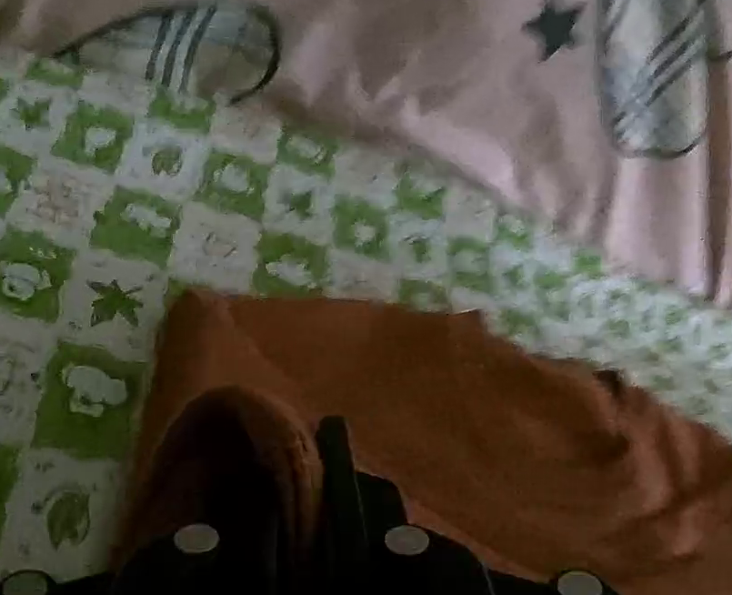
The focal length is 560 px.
**Question:** How far does the camera sit from point 340,260? Give it in centimeters. Digits only.
**Answer:** 30.6

**Question:** Pick the nearer of point 542,315 and point 63,368.
**Answer:** point 63,368

**Question:** How far is it from point 374,289 over to point 340,260? Give it in centimeters. Digits only.
**Answer:** 2.4

**Question:** How far would I have to move to get from point 542,315 to point 327,259 in a straight line? Give it in centimeters. Digits only.
**Answer:** 16.7

**Question:** By how much does the camera's distance to point 374,289 exceed its distance to point 71,467? Give it in centimeters. Digits only.
**Answer:** 12.7

